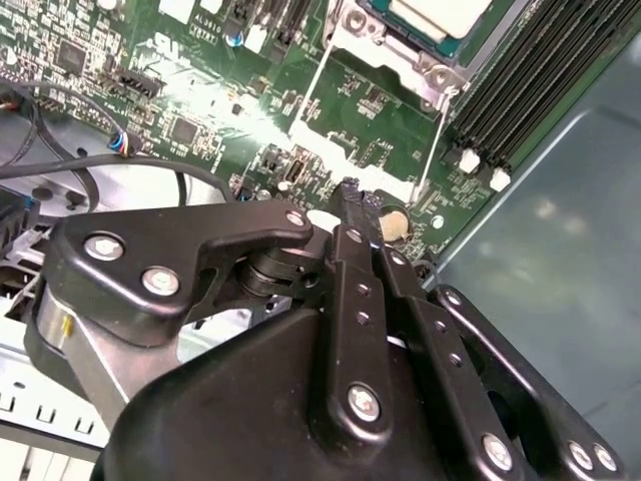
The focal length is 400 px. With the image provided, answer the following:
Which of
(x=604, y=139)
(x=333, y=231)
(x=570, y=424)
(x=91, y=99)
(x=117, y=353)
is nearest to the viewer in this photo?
(x=117, y=353)

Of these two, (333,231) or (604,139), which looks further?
(604,139)

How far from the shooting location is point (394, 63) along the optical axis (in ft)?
0.582

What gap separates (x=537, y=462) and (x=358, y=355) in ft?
0.155

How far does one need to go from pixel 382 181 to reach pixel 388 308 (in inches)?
4.72

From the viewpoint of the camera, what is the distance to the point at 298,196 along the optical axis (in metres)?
0.224

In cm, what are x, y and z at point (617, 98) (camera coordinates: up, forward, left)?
(6.2, 17.5, -13.3)

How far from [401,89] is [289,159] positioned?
6.6cm

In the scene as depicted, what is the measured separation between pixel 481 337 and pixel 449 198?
130 millimetres

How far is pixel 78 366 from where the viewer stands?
7.0cm

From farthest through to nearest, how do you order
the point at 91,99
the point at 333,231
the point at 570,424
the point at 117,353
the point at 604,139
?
1. the point at 91,99
2. the point at 604,139
3. the point at 333,231
4. the point at 570,424
5. the point at 117,353

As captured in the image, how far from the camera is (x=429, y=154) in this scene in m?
0.210

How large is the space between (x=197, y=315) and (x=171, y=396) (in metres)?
0.043

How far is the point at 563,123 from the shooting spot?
0.646 ft

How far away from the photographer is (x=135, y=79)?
18.5 centimetres

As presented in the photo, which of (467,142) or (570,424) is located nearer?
(570,424)

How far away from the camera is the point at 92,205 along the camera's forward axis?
8.31 inches

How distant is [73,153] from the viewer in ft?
0.726

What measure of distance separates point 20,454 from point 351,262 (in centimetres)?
48.8

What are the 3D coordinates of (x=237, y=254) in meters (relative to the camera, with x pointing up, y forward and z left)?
(-0.004, 0.100, 0.020)

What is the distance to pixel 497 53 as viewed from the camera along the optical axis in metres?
0.182

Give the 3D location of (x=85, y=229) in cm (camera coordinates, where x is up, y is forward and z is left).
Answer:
(0.2, 7.2, 4.3)

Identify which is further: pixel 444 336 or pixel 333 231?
pixel 333 231
